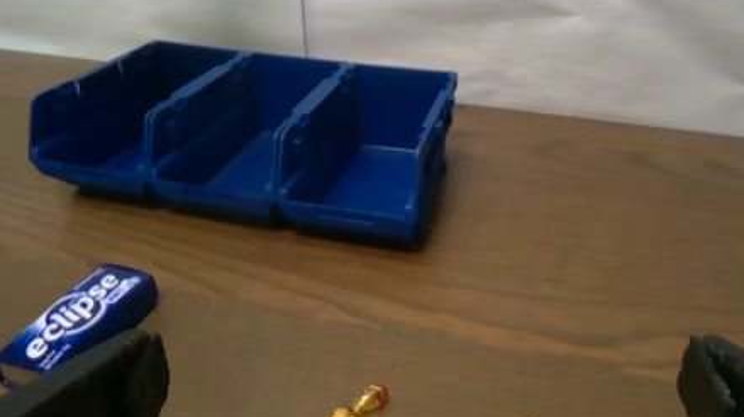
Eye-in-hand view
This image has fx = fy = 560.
1. During a left-to-right gripper sweep in the camera's view, is the blue candy pack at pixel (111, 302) reached before or after the gripper's present spot?
before
2. If this photo were mirrored horizontally, on which side of the gripper would the blue candy pack appear, right or left?
right
3. If a grasp were aimed at the exact centre of this view, on which side of the gripper would the blue tray at pixel (241, 134) be, left or right?
left
4. If this photo were flipped vertically, which side would the blue tray at pixel (241, 134) be on, right or left?
left
